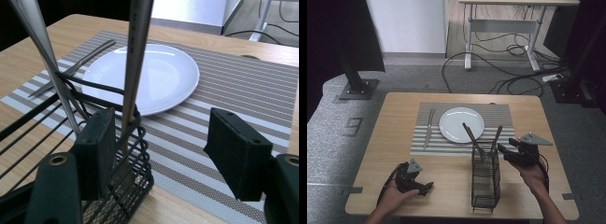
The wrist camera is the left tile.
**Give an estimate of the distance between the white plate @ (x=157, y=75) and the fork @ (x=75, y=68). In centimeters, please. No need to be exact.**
around 17 cm

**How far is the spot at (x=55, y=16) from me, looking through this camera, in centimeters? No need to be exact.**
around 132 cm

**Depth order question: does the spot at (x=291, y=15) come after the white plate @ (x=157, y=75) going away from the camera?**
yep

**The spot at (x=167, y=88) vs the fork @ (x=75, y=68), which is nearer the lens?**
the spot at (x=167, y=88)

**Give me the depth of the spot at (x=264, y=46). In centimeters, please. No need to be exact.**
around 41 cm

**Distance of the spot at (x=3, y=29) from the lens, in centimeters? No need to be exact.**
around 108 cm

